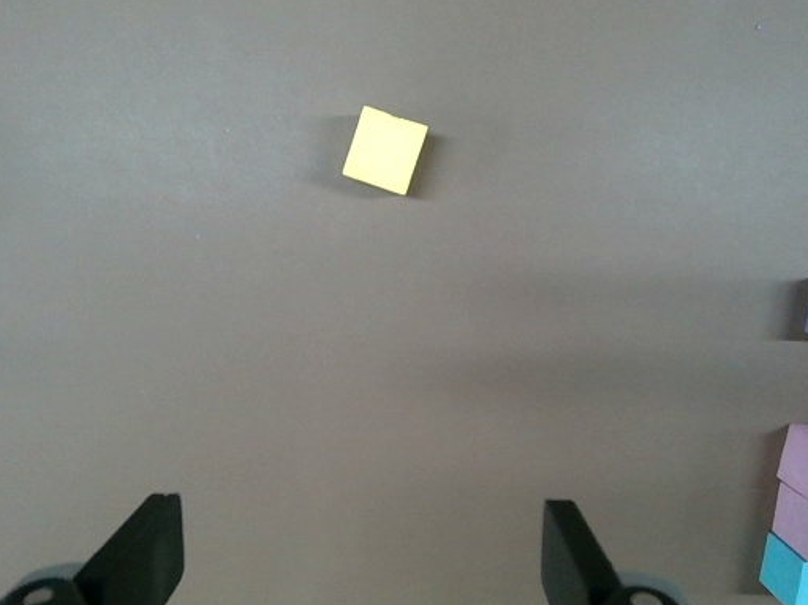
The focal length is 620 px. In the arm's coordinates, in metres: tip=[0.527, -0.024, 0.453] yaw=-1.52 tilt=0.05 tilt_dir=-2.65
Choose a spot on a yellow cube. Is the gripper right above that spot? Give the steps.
Yellow cube: at (388, 142)
Spot straight below the gripper: (382, 303)
Offset right in the image ~ 0.008 m
Offset up in the image ~ 0.150 m
Image right, in the arm's axes = (cos(yaw), sin(yaw)) = (cos(-1.52), sin(-1.52)) = (0.051, -0.999)
Image up, in the arm's axes = (-sin(yaw), cos(yaw)) = (0.999, 0.051)
Move = offset right * image right + offset up * image up = 0.008 * (0.051, -0.999) + 0.150 * (0.999, 0.051) = (0.150, 0.000) m
Goal = tip + move = (0.527, -0.024) + (0.150, 0.000) = (0.677, -0.024) m
Length of the move = sqrt(0.150**2 + 0.000**2) = 0.150 m
Lined up (within 0.02 m)? 0.150 >= 0.02, so no
